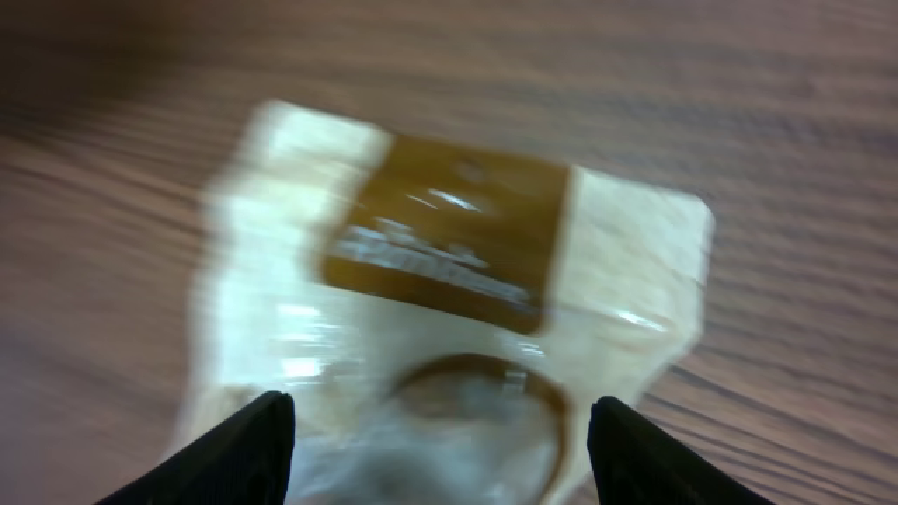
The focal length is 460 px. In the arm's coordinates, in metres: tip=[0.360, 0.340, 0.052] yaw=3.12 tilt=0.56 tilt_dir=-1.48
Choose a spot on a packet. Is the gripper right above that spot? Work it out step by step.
Packet: at (451, 288)
Spot straight below the gripper: (457, 377)
Error right in the image ≈ -0.003 m
Error up in the image ≈ 0.030 m
Image right, in the arm's axes = (cos(yaw), sin(yaw)) = (cos(3.12), sin(3.12)) = (-1.000, 0.022)
Image up, in the arm's axes = (-sin(yaw), cos(yaw)) = (-0.022, -1.000)
Move = error right × image right + error up × image up = -0.003 × (-1.000, 0.022) + 0.030 × (-0.022, -1.000) = (0.002, -0.030) m
New position = tip + move = (0.360, 0.340) + (0.002, -0.030) = (0.362, 0.310) m
Length of the move = √(0.002² + (-0.030)²) = 0.030 m
Lined up (within 0.02 m)? 0.030 ≥ 0.02, so no
